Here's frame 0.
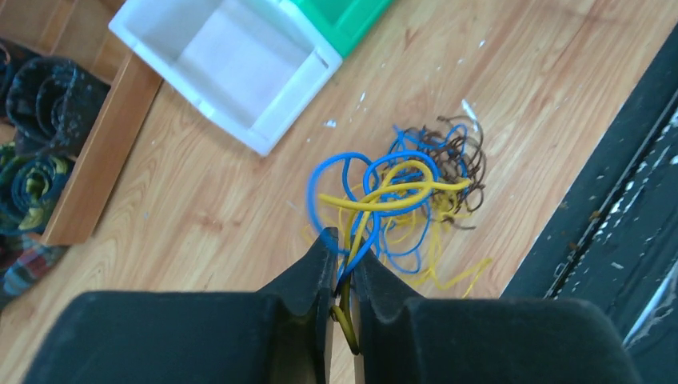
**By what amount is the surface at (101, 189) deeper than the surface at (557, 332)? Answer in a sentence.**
Seen from the camera, the surface at (101, 189) lies further off than the surface at (557, 332) by about 33.9 centimetres.

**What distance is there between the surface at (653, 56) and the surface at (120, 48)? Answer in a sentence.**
The surface at (120, 48) lies at a distance from the surface at (653, 56) of about 54.7 centimetres.

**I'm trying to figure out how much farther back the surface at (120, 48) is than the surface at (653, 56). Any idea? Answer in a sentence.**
Compared with the surface at (653, 56), the surface at (120, 48) is farther from the lens by 8.9 centimetres.

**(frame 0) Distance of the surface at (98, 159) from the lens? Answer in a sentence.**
From where the picture was taken, the surface at (98, 159) is about 35.3 centimetres away.

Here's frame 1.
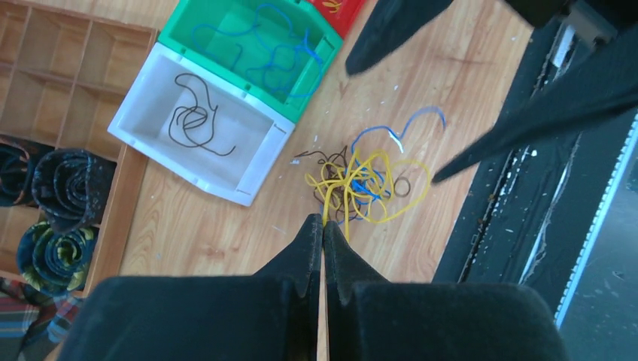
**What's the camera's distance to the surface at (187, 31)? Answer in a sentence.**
The surface at (187, 31) appears at a camera distance of 39.7 centimetres.

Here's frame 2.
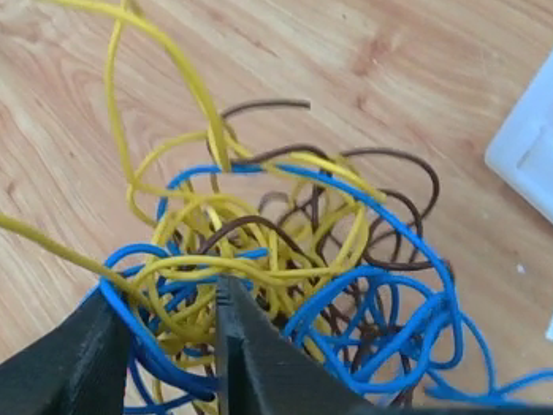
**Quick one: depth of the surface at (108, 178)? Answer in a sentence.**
The surface at (108, 178) lies at roughly 38.0 centimetres from the camera.

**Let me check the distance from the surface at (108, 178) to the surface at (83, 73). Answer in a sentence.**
The real-world distance between the surface at (108, 178) and the surface at (83, 73) is approximately 8.5 centimetres.

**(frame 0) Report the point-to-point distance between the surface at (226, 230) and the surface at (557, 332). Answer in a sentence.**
Taking depth into account, the surface at (226, 230) and the surface at (557, 332) are 36.8 centimetres apart.

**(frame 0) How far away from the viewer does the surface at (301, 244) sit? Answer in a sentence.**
Seen from the camera, the surface at (301, 244) lies at a depth of 35.3 centimetres.

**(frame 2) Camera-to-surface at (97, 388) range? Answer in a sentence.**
Looking through the camera, the surface at (97, 388) is about 9.5 centimetres away.

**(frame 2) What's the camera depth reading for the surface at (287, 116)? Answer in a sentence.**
The camera sees the surface at (287, 116) at a depth of 36.9 centimetres.

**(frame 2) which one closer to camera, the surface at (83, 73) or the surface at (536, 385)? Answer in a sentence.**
Depth-wise, of the surface at (83, 73) and the surface at (536, 385), the nearer is the surface at (536, 385).

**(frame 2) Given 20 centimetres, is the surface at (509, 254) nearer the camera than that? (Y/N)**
N

